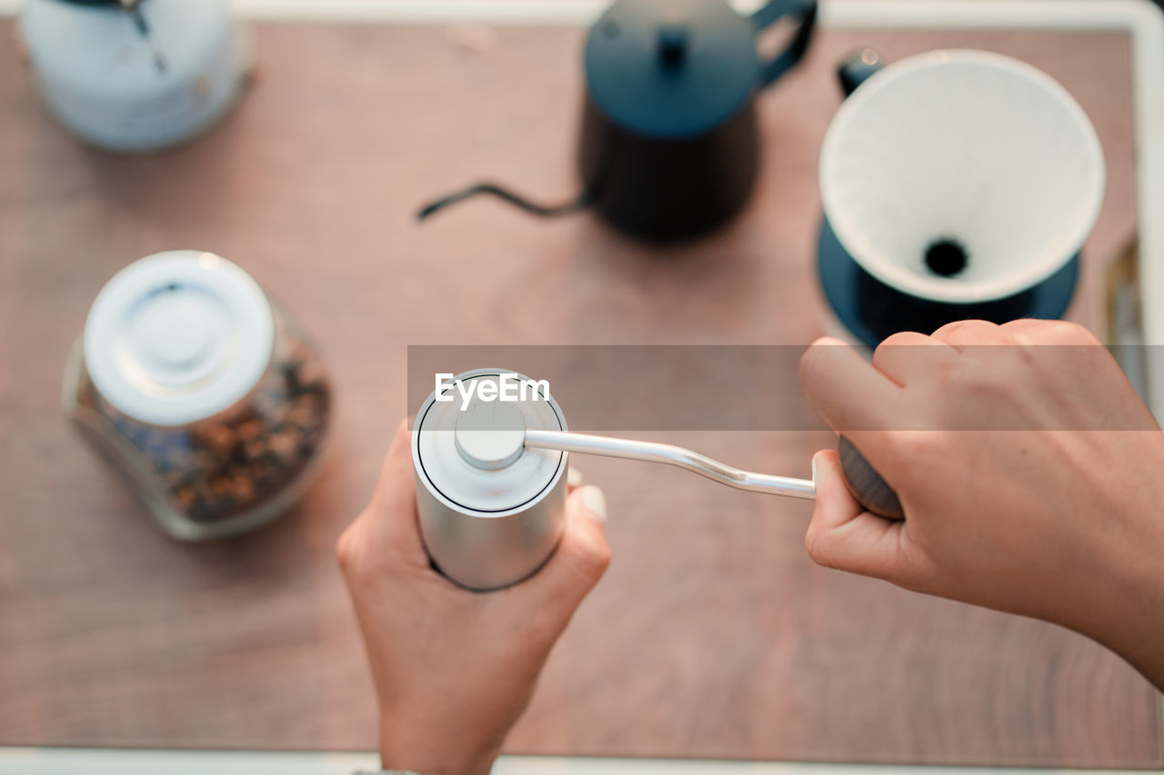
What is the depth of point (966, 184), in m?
0.49
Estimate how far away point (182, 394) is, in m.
0.54
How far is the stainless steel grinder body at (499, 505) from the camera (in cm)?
33.9
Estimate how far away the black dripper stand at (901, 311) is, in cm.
50.5
